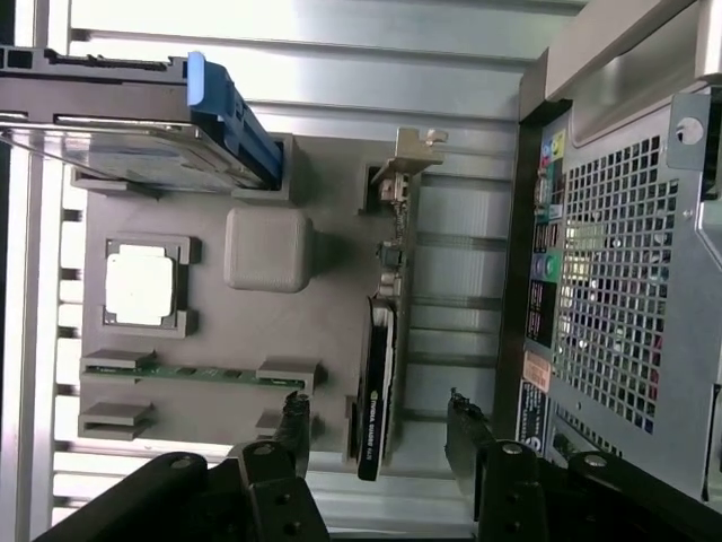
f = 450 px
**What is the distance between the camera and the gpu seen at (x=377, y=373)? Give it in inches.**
It's 8.6 inches away.

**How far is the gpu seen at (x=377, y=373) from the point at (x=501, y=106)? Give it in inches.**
Looks like 7.7 inches.

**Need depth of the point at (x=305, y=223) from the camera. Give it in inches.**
It's roughly 6.1 inches from the lens.

